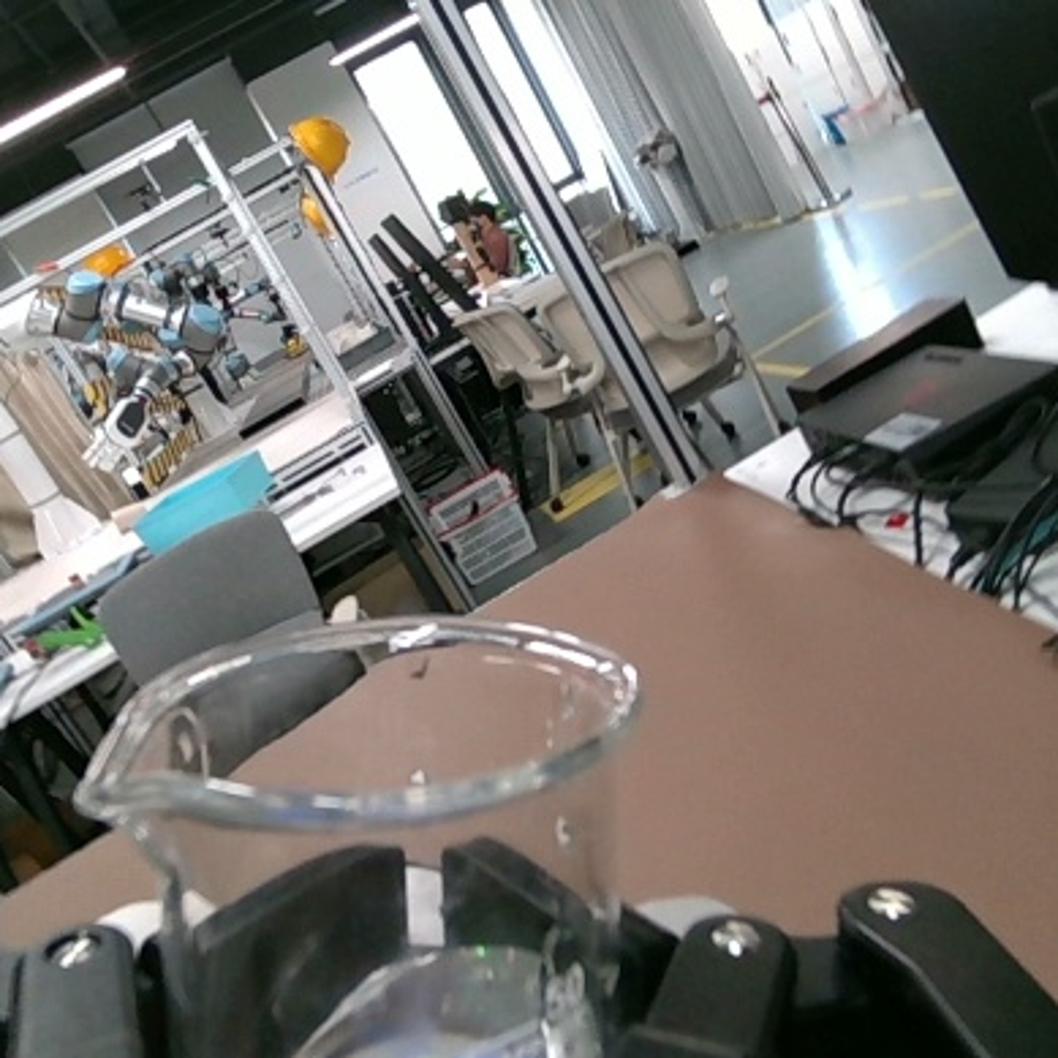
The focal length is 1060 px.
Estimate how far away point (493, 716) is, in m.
0.141
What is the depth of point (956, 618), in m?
0.790
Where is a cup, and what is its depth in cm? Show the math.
Pixel: (368, 806)
Edges: (150, 859), (613, 859)
Size in pixels = 613 - 150 = 463 px
Real size ≈ 4.6 cm
Depth = focal length · real size / size in pixels = 1060 · 4.6 / 463 = 10.5 cm
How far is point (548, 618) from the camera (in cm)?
118.0
